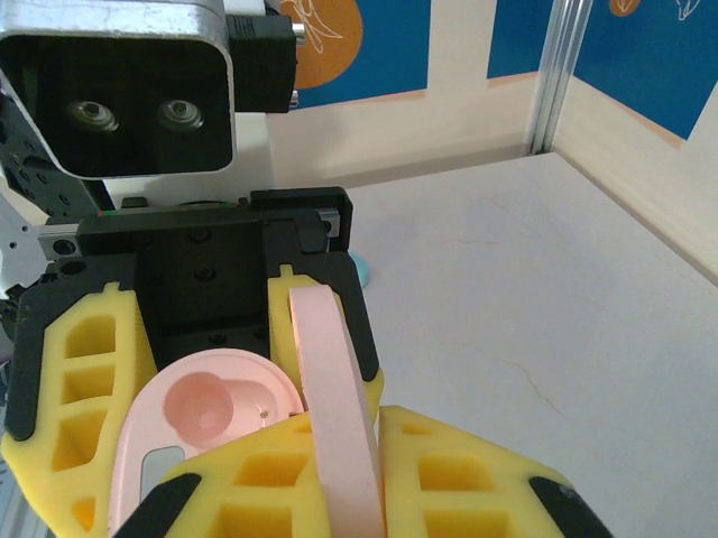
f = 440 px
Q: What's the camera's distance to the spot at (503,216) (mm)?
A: 677 millimeters.
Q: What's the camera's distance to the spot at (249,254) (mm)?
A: 140 millimeters.
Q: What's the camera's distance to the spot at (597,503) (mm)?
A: 376 millimeters.
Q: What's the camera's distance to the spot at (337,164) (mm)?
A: 790 millimeters.
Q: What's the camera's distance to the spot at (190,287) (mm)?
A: 139 millimeters.
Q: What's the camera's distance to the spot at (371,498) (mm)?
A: 60 millimeters.
